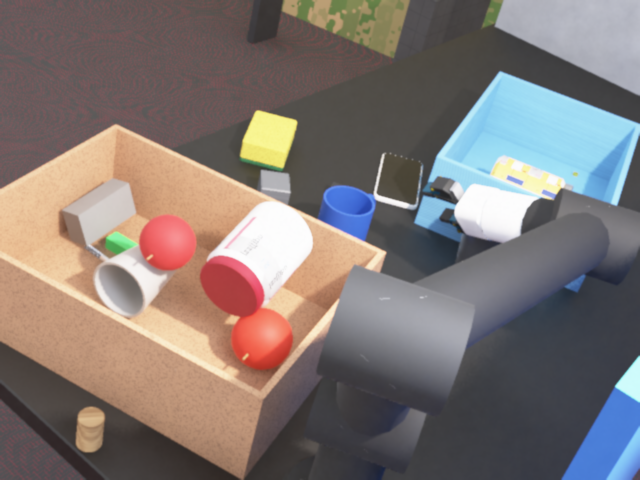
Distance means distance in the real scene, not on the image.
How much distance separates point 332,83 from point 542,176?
238.3cm

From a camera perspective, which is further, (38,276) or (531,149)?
(531,149)

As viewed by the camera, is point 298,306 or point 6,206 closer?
point 6,206

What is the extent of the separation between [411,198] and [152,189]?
422mm

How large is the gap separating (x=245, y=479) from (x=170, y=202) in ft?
1.379

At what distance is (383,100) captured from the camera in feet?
5.465

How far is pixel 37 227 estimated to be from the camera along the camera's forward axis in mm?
1095

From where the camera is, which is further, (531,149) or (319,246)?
(531,149)

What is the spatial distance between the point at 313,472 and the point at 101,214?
47.3 cm

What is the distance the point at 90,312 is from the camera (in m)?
0.893

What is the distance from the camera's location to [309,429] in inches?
30.30

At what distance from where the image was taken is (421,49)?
8.715 feet

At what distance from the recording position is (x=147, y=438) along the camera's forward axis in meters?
0.922

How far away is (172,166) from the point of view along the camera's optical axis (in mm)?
1150

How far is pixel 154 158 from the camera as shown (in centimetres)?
115.8

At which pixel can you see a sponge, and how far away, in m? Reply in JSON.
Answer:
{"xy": [268, 141], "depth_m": 1.382}

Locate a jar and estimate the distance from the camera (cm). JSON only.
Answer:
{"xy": [256, 259], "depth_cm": 97.0}

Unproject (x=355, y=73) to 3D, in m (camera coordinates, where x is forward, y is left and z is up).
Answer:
(3.807, -0.152, 0.714)

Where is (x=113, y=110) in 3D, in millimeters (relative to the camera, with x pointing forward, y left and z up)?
(3143, 731, 458)
